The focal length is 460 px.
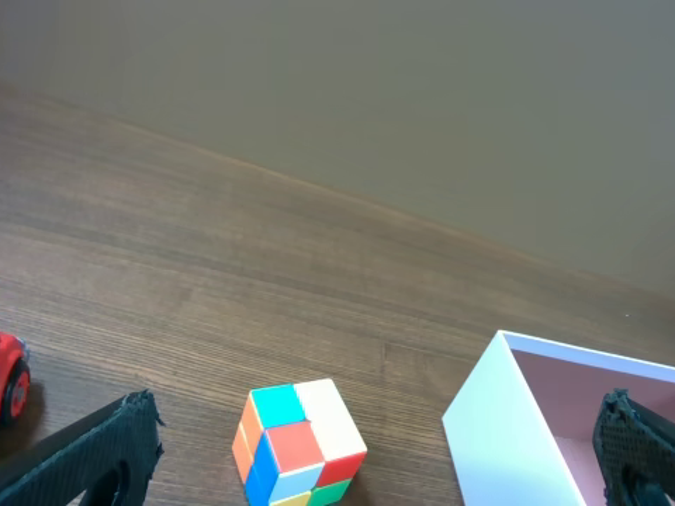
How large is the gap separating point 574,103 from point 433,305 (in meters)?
0.324

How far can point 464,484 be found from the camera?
10.69 inches

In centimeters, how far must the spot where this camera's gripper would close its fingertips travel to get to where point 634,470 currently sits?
4.9

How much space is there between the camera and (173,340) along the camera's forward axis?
324 mm

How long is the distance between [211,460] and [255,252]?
219mm

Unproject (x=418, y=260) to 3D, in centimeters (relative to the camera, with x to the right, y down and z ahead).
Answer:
(9.4, 0.9, 52.5)

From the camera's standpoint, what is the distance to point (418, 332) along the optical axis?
1.348 ft

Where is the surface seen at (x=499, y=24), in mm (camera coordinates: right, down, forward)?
(186, -263, 507)

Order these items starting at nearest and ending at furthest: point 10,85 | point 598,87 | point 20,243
point 20,243 < point 598,87 < point 10,85

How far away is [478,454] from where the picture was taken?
0.867ft

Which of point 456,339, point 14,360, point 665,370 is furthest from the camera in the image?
point 456,339

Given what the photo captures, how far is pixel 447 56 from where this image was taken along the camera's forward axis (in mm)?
530

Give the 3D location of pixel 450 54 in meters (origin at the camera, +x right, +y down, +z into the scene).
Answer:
(0.134, -0.235, 0.528)

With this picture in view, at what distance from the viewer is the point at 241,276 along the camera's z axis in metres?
0.406

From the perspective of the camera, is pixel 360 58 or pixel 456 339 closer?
pixel 456 339

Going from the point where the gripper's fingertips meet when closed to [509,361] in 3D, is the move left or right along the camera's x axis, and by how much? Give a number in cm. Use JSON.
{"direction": "right", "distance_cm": 9.2}

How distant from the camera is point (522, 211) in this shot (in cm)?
62.3

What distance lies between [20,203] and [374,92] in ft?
1.244

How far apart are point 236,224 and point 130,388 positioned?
22.4 centimetres

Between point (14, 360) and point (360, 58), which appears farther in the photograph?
point (360, 58)

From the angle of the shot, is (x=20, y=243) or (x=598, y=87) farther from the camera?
(x=598, y=87)

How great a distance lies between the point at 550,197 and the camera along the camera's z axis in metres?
0.610

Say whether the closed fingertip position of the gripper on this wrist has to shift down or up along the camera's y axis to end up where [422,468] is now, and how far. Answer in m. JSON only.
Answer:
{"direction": "down", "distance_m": 0.106}

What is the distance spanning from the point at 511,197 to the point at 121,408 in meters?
0.606

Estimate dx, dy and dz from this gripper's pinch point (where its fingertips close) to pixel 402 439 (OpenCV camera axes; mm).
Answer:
(37, 93, 211)

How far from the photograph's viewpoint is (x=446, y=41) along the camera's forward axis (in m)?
0.522
